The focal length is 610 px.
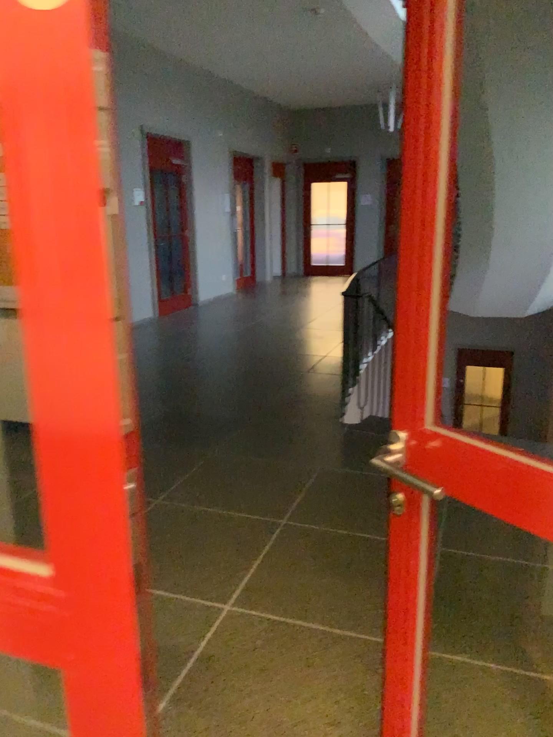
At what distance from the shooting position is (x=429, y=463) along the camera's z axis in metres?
0.98

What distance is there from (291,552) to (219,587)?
0.39 m

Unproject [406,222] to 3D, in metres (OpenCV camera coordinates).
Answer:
(0.21, -0.22, 0.97)

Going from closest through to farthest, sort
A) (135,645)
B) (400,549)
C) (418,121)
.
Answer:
1. (135,645)
2. (418,121)
3. (400,549)

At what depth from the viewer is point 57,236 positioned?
1.56 ft

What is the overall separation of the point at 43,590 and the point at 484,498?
0.63 meters

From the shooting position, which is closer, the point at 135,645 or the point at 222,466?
the point at 135,645

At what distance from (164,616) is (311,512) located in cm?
102

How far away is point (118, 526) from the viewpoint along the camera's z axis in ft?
1.81

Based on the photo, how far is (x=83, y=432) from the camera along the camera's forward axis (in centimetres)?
52

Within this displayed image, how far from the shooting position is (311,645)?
2.09 metres

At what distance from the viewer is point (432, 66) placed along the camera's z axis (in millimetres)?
906

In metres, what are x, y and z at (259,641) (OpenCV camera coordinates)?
(-0.06, 0.97, 2.10)

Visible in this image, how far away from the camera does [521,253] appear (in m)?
1.82

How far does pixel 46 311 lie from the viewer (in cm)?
49

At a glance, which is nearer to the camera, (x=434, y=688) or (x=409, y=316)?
(x=409, y=316)

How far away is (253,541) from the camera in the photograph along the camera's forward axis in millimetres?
2746

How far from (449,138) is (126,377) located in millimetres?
674

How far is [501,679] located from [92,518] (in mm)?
1853

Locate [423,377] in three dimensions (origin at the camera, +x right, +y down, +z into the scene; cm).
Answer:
(25, 3, 101)

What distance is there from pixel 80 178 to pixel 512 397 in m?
1.77

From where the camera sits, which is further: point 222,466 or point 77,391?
point 222,466

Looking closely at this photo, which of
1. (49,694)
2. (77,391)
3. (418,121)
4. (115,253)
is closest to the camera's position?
(77,391)
